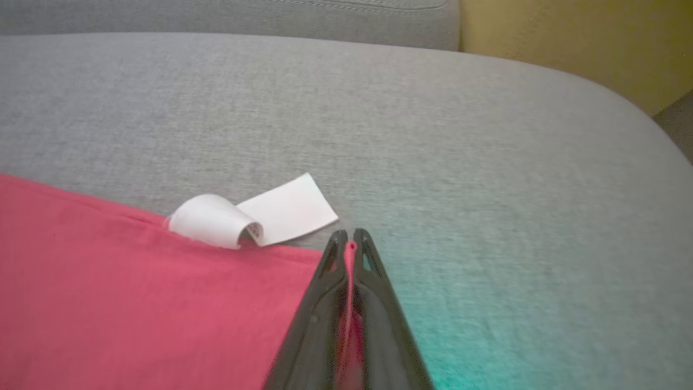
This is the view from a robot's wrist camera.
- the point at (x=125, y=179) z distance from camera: 105 mm.
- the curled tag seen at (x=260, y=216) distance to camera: 105 mm.
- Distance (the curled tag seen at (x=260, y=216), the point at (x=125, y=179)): 57 mm.
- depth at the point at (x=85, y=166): 106 mm.
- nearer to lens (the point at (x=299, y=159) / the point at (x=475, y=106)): The point at (x=299, y=159).
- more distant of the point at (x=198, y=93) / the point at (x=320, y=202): The point at (x=198, y=93).
